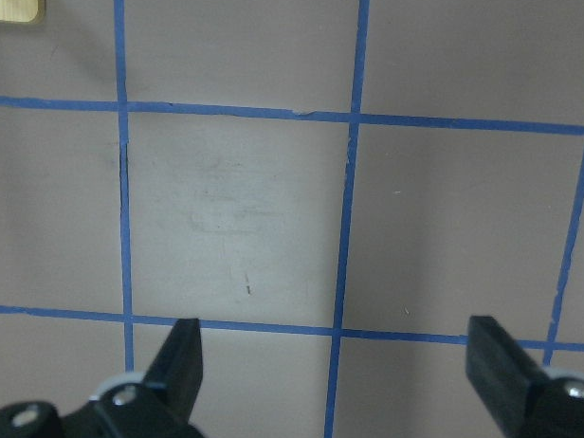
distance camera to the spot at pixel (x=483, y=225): 466mm
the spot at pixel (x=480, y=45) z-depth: 428mm
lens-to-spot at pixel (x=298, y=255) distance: 484mm
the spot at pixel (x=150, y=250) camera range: 492mm
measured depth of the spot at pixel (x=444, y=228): 469mm
